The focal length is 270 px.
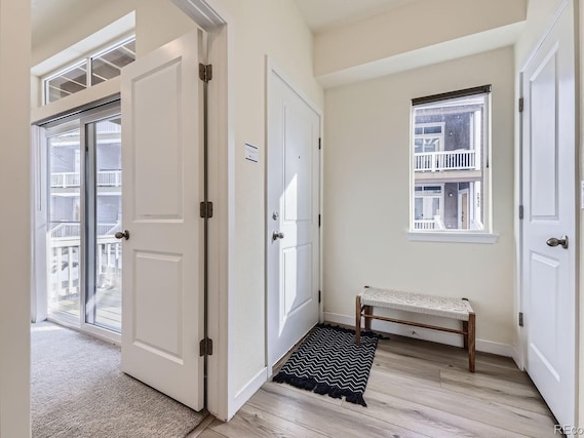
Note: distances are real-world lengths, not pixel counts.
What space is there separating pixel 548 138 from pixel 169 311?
7.68 ft

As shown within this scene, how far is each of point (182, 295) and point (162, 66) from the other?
4.37 ft

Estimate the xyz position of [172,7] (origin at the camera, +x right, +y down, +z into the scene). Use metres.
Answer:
(-0.73, -1.29, 1.63)

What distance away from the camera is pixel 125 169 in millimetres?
1731

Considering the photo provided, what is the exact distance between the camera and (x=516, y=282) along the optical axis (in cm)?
197

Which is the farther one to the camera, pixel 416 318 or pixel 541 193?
pixel 416 318

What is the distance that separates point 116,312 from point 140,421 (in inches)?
49.1

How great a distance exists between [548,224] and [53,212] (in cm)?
399

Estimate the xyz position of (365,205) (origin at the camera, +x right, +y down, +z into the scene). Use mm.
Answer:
(707, -127, 2578)

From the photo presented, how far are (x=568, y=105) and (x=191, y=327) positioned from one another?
2.19 meters

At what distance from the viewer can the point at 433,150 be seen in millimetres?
2384

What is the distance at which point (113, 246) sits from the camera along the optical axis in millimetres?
2408

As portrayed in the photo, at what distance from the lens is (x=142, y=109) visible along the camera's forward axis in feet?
5.46

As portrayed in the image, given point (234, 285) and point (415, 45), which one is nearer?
point (234, 285)

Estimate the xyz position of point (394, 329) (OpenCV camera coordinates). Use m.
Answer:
(0.93, 1.01, 2.44)

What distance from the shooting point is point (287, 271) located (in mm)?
2105

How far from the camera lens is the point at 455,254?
2.25 m

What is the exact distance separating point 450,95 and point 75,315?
3.94m

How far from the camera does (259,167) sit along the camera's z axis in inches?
67.7

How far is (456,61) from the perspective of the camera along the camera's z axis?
224 centimetres

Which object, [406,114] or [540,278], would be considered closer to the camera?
[540,278]
